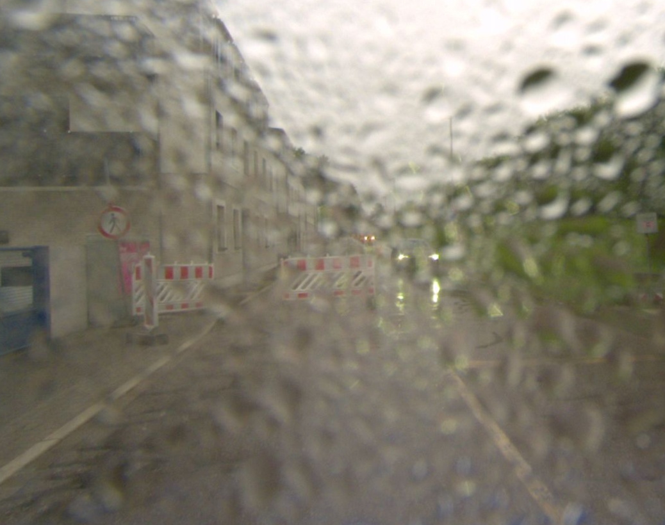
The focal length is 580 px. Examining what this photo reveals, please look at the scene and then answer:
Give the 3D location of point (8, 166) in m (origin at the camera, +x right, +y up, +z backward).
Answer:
(-7.24, 2.29, -15.60)

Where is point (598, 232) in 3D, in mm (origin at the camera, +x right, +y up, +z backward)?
(8196, 877, -16505)

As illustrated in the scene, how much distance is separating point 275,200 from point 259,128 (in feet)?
20.6

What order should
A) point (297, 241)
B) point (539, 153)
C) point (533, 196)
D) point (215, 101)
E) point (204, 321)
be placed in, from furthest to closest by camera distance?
point (297, 241) → point (533, 196) → point (539, 153) → point (215, 101) → point (204, 321)

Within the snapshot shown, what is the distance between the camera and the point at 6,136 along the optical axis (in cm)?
1578

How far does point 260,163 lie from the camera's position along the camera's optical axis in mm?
27313

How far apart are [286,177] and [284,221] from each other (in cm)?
281

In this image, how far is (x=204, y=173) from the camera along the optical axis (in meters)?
17.1

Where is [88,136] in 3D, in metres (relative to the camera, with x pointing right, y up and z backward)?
(-5.62, 3.09, -15.71)

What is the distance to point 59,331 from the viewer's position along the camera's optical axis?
35.4 feet

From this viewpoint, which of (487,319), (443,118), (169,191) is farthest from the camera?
(443,118)

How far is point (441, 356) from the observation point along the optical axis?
796cm

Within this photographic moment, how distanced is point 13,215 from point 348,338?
11471mm

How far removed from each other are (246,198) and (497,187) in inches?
624

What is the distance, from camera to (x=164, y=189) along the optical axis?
55.9 feet

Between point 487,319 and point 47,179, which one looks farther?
point 47,179

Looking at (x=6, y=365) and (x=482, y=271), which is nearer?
(x=6, y=365)

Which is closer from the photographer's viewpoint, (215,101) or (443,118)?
(215,101)

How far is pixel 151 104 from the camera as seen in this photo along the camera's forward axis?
1700cm

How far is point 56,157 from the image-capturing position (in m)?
15.6

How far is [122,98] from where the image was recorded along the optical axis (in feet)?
55.8

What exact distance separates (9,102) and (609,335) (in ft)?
52.8

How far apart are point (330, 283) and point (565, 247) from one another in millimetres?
8074
